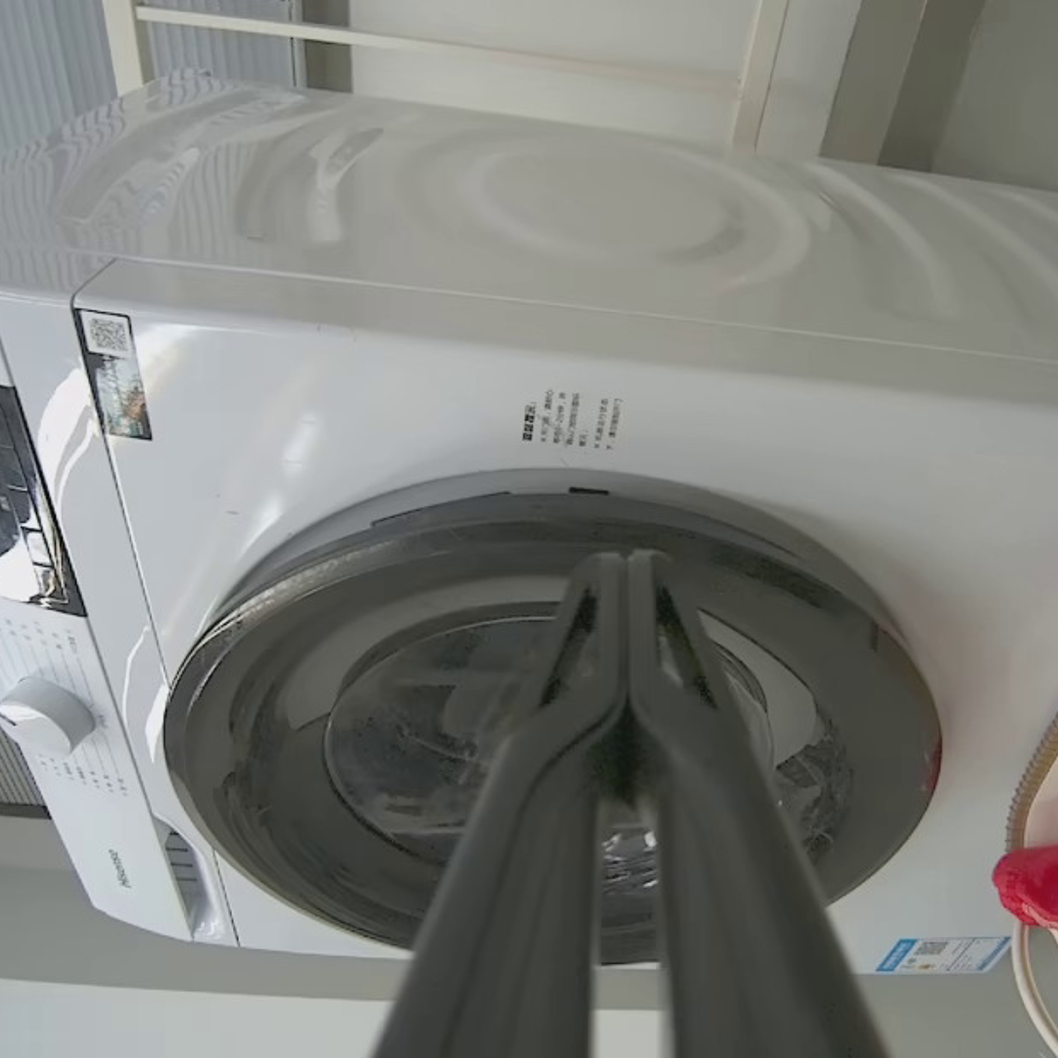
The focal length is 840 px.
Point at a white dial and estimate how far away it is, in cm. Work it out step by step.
Position in the image: (43, 716)
Opposite edges: (13, 686), (74, 747)
Apparent size = √((74 − 13)² + (747 − 686)²) = 86 px
Physical size ≈ 5.4 cm
Depth = focal length × physical size ÷ apparent size = 840 × 5.4 ÷ 86 = 52.7 cm
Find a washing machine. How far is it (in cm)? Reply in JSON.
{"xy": [704, 345], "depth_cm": 42.4}
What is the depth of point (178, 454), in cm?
42.3
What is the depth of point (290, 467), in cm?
42.7
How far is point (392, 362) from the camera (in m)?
0.402
